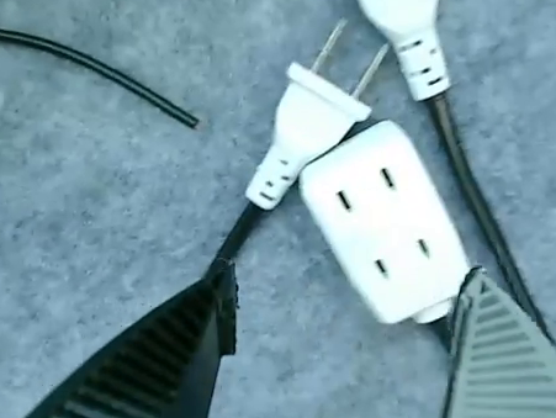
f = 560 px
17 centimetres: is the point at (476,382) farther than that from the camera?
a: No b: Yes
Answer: a
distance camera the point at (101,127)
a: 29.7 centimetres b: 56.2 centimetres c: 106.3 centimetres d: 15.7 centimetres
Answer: d
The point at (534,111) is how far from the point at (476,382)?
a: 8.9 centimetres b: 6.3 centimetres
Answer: a
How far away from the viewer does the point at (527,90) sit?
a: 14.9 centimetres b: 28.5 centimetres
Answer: a
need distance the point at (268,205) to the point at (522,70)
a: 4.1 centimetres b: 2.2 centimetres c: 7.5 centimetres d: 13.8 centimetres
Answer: c
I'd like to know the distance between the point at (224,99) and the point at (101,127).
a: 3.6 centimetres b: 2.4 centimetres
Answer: a
